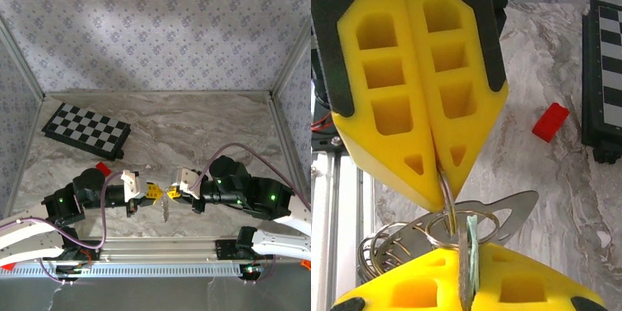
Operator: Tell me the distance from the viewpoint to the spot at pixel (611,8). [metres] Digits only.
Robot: 0.654
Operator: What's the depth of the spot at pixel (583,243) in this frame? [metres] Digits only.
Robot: 0.421
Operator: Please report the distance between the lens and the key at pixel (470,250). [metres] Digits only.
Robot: 0.077
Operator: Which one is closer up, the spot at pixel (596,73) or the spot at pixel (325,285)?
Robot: spot at pixel (325,285)
